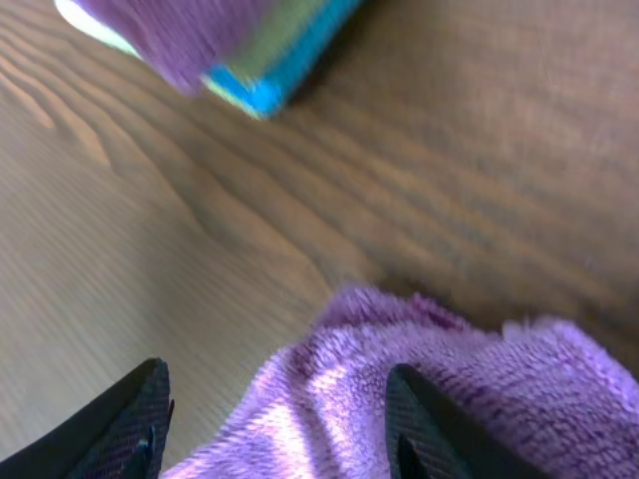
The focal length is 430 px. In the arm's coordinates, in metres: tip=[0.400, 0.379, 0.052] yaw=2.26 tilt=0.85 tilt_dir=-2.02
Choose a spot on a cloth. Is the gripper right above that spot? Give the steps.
Cloth: at (534, 379)
Going straight down, the gripper lands at: (317, 393)
Offset right in the image ≈ 0.052 m
Offset up in the image ≈ 0.004 m
Image right, in the arm's axes = (cos(yaw), sin(yaw)) = (cos(2.26), sin(2.26)) = (-0.636, 0.772)
Image up, in the arm's axes = (-sin(yaw), cos(yaw)) = (-0.772, -0.636)
Move = offset right × image right + offset up × image up = 0.052 × (-0.636, 0.772) + 0.004 × (-0.772, -0.636) = (-0.036, 0.038) m
New position = tip + move = (0.400, 0.379) + (-0.036, 0.038) = (0.364, 0.417) m
Distance to move = √((-0.036)² + 0.038²) = 0.052 m
Lined up (within 0.02 m)? 0.052 ≥ 0.02, so no
